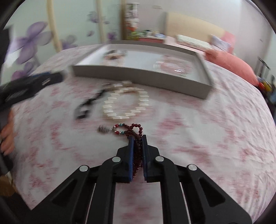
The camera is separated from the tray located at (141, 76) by 185 millimeters.
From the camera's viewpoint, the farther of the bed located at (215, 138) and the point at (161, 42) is the point at (161, 42).
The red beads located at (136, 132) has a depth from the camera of 138 millimeters.
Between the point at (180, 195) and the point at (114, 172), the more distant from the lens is the point at (114, 172).
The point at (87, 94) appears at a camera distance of 187 millimeters.
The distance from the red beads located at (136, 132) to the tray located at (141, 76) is 104 millimeters.
